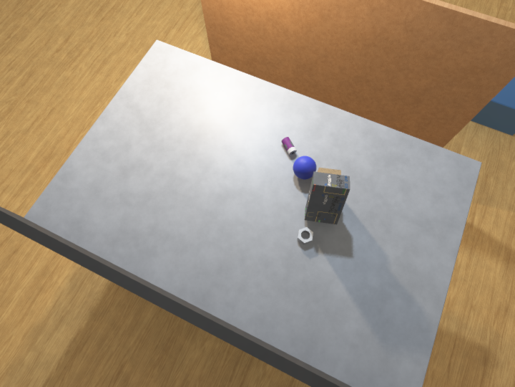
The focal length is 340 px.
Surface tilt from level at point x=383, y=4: 90 degrees
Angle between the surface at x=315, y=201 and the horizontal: 71 degrees
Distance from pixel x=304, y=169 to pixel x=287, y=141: 4.7 inches
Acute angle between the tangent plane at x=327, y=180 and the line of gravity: 71 degrees
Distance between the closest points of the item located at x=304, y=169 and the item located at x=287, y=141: 1.3 inches
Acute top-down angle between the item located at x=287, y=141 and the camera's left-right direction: 64 degrees
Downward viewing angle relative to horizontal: 69 degrees
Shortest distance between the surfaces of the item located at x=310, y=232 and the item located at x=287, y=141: 8.9 inches
